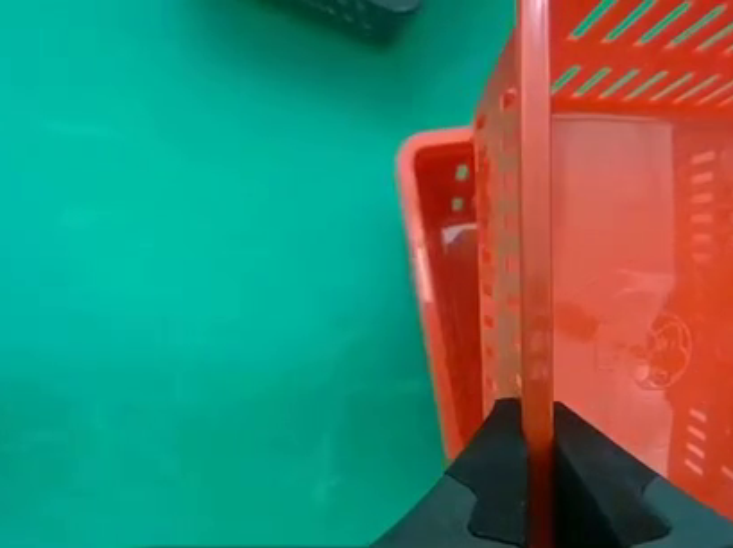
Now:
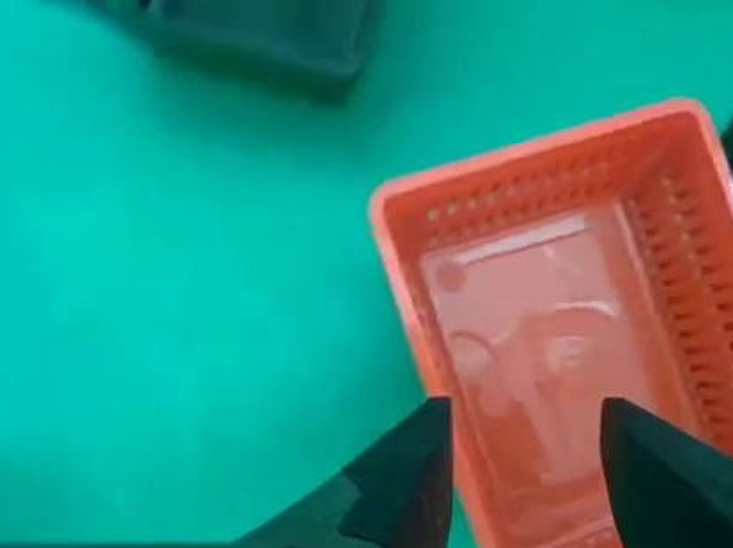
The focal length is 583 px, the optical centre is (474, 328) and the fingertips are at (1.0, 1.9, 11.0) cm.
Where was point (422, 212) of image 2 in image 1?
[450, 170]
